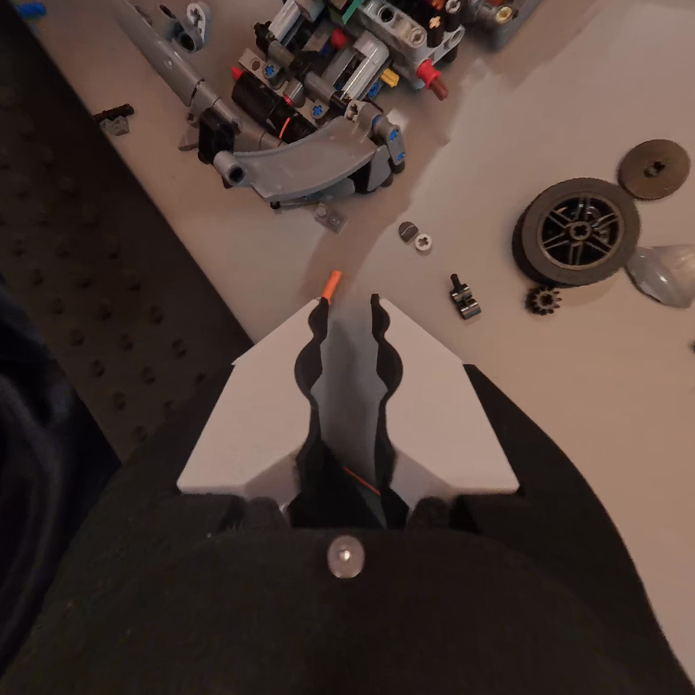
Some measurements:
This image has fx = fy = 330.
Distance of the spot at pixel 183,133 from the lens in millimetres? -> 178 millimeters.
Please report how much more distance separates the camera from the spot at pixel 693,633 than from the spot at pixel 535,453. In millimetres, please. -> 71 millimeters.
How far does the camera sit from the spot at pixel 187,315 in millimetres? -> 168 millimeters.
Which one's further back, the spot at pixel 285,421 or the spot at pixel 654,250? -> The spot at pixel 654,250.
